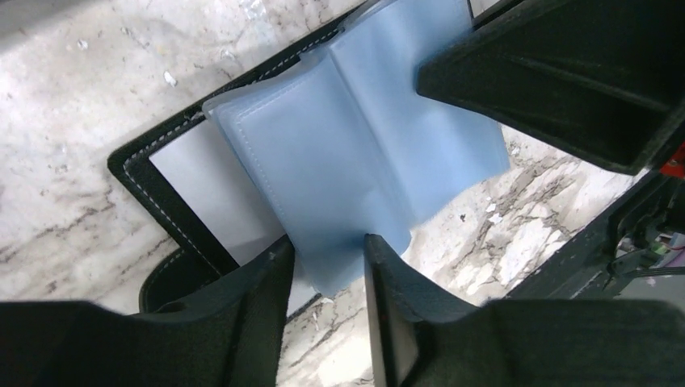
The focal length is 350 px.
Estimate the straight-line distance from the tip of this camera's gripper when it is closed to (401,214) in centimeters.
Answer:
3.7

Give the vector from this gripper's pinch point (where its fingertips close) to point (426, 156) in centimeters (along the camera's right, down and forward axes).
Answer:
(4.4, -3.7, 1.0)

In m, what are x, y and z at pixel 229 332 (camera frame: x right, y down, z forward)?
(-0.023, 0.026, 0.068)

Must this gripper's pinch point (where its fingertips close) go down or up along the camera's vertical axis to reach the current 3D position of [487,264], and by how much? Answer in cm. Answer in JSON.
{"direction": "down", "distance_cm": 2.7}

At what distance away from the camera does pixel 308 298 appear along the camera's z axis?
165 mm

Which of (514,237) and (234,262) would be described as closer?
(234,262)

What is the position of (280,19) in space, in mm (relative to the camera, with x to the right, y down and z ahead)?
(-24, -65, 126)

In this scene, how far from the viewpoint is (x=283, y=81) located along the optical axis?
4.63 inches

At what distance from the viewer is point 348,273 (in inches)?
5.99

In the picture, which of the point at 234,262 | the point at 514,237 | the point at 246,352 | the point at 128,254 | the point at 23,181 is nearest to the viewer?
the point at 246,352

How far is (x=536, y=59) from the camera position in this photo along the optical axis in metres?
0.11

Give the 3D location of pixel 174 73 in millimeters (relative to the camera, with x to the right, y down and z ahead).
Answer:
(-57, -41, 115)

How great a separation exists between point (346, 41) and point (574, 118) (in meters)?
0.08

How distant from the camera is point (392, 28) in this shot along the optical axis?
0.13 metres

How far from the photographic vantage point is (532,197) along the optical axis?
0.790ft

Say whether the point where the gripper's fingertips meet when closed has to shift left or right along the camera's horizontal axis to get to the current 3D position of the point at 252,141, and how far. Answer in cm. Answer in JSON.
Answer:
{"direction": "left", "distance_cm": 2.3}

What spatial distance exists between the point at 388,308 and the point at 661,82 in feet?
0.33

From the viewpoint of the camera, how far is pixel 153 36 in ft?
0.36

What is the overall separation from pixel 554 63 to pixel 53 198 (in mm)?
164

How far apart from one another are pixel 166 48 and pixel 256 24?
0.102 ft

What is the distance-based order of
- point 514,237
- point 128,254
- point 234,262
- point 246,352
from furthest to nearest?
point 514,237 > point 234,262 > point 128,254 > point 246,352

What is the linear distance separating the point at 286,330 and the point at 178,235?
0.239 ft

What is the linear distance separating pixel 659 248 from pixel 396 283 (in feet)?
1.34

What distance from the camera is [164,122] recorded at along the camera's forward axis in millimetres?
117

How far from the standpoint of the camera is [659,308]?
0.03 meters
